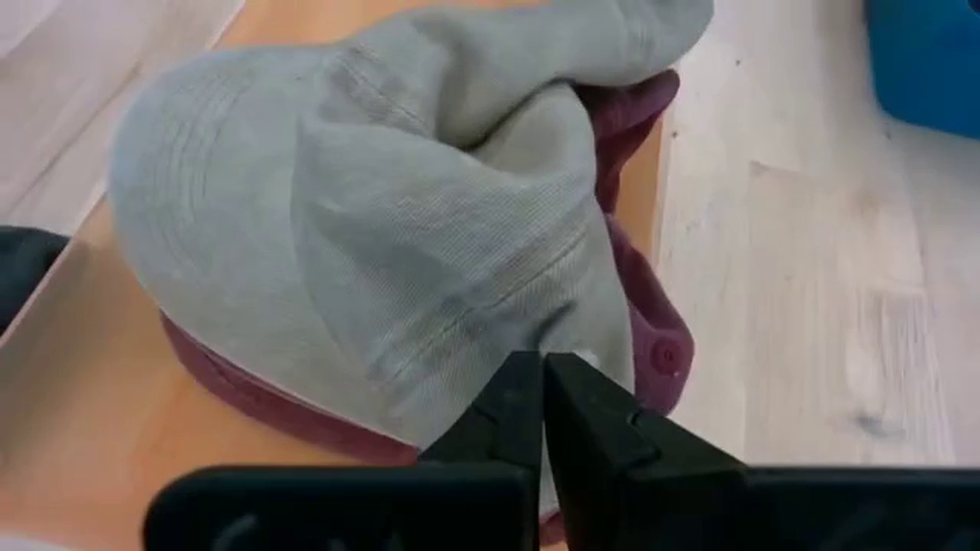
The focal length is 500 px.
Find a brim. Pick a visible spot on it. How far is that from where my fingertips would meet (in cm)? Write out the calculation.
Where the fingertips would meet: at (541, 364), depth ≈ 10.9 cm
Brim: at (205, 143), depth ≈ 16.1 cm
Ahead = object depth - fingertip depth = 16.1 - 10.9 = 5.2 cm
Right of the fingertips ≈ -10.4 cm
Down from the fingertips ≈ -6.3 cm
Straight-line distance = sqrt(ahead^2 + right^2 + down^2) = sqrt(5.2^2 + (-10.4)^2 + (-6.3)^2) = 13.2 cm
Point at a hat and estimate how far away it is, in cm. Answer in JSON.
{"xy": [362, 230], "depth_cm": 12.2}
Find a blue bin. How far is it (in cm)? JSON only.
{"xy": [924, 31], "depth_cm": 28.2}
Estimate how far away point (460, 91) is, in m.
0.151
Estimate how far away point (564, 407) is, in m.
0.083
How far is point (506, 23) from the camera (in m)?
0.155
